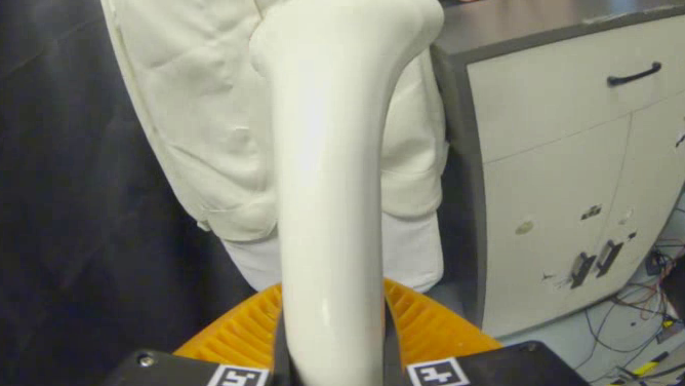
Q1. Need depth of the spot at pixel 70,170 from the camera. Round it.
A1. ~44 centimeters

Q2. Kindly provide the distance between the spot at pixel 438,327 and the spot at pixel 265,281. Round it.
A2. ~51 centimeters

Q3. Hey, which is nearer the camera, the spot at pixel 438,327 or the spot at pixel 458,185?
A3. the spot at pixel 438,327

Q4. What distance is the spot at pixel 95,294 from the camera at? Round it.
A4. ~47 centimeters

